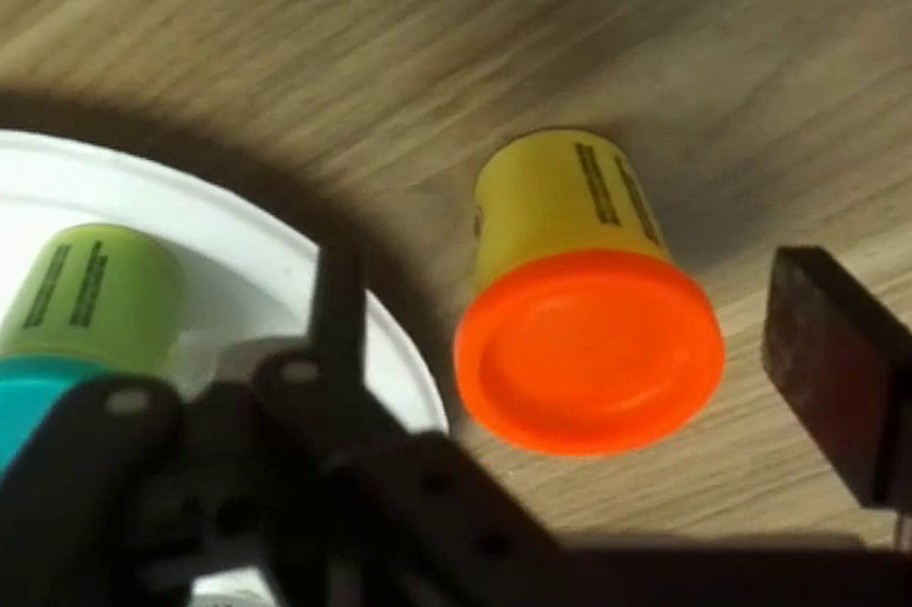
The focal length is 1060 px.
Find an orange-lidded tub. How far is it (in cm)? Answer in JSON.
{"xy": [582, 280], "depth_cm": 19.1}
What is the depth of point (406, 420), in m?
0.265
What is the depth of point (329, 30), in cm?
22.2
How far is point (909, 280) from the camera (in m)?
0.262
